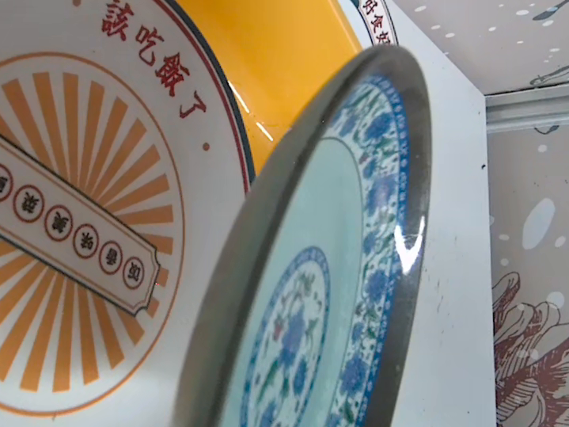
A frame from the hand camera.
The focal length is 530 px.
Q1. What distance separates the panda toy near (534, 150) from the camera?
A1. I can't find the panda toy in this picture.

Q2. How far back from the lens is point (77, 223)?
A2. Approximately 170 millimeters.

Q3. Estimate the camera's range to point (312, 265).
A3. Approximately 156 millimeters.

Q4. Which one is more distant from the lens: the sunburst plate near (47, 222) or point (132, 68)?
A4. Point (132, 68).

